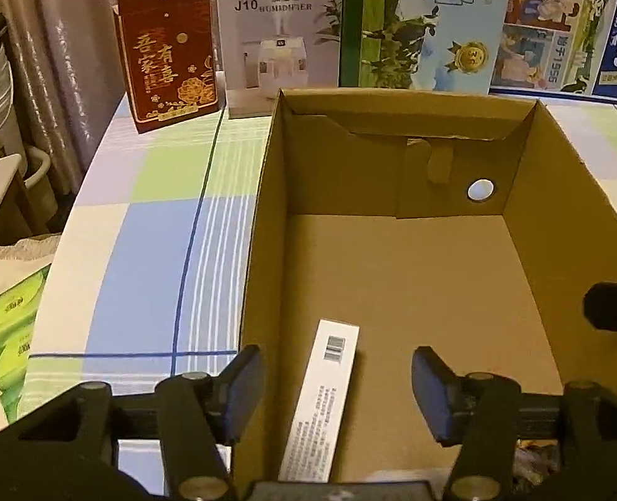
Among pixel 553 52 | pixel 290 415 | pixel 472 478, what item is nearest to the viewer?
pixel 472 478

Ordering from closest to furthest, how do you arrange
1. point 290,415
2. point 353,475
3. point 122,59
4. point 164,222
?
1. point 353,475
2. point 290,415
3. point 164,222
4. point 122,59

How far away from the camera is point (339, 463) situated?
0.272m

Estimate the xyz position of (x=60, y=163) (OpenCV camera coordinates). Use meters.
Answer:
(-0.896, -0.306, 1.490)

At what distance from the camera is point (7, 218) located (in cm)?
106.2

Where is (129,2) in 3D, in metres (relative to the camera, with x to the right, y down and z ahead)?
(-0.192, -0.258, 0.415)

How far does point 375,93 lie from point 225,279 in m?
0.188

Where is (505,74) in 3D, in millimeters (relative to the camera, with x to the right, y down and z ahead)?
(268, -244, 570)

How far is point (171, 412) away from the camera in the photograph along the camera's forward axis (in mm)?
86

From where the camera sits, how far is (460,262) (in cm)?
38.2

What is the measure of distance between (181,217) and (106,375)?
16.9 cm

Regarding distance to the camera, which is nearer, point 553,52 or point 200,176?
point 200,176

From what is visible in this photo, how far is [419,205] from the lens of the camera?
40.8 centimetres

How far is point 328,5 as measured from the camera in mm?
449

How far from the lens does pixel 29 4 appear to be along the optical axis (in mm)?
1085

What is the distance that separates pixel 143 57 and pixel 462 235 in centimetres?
38.5

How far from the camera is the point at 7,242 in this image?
1065 millimetres

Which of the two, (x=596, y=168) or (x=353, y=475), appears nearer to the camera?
(x=353, y=475)

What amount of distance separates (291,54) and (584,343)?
16.24 inches

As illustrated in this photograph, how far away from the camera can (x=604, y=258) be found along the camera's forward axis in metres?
0.249

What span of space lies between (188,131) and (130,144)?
2.81 inches

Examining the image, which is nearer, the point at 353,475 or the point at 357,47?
the point at 353,475

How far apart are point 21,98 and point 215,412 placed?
1.590 meters
